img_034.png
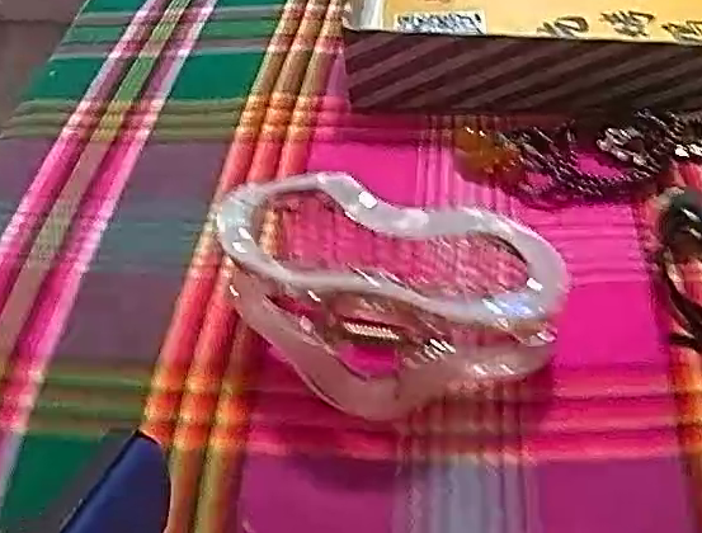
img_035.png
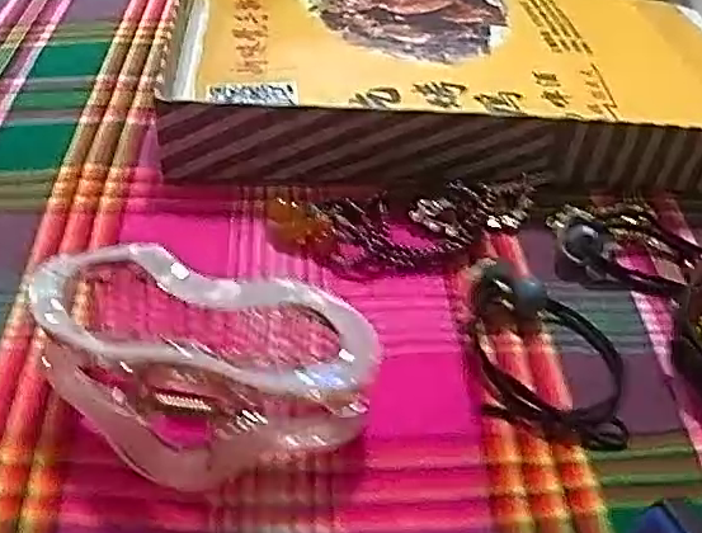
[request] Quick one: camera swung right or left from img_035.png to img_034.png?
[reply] Left.
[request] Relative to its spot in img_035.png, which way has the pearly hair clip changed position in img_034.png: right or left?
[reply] Right.
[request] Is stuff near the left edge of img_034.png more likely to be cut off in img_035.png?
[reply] Yes.
